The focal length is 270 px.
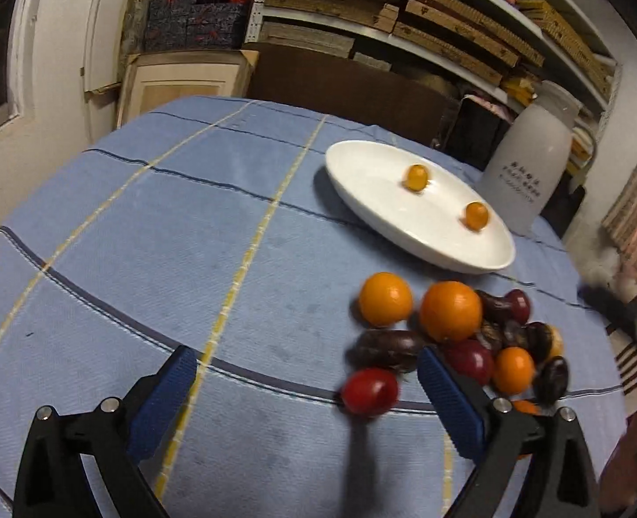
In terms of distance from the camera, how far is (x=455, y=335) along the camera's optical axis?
6.35 inches

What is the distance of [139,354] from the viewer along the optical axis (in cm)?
12.3

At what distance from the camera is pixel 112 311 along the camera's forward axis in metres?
0.134

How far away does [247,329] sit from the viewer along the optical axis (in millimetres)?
157

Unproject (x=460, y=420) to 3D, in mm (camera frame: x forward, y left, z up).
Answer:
(69, -48, -53)

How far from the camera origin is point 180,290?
0.161 metres

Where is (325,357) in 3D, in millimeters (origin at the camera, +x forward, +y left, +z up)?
(157, -4, -59)

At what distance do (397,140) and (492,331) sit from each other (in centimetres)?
49.5

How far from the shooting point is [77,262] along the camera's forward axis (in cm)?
14.6

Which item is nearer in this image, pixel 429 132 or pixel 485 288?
pixel 485 288

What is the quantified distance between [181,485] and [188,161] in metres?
0.306

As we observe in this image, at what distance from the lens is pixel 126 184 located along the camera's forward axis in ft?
0.727

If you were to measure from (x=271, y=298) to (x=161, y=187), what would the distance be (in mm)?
168

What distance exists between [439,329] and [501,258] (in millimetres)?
166

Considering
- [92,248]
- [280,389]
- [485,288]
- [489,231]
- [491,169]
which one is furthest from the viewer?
[491,169]

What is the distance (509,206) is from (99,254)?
56.7 centimetres

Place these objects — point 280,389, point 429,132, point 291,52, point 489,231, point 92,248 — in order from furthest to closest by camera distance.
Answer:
point 429,132 → point 291,52 → point 489,231 → point 92,248 → point 280,389

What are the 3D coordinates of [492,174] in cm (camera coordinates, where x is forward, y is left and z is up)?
(41.1, -32.3, 15.9)

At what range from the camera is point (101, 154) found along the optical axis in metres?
0.245

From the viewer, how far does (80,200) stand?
0.613ft

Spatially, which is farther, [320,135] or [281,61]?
[281,61]

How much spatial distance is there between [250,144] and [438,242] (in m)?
0.274

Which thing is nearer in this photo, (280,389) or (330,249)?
(280,389)
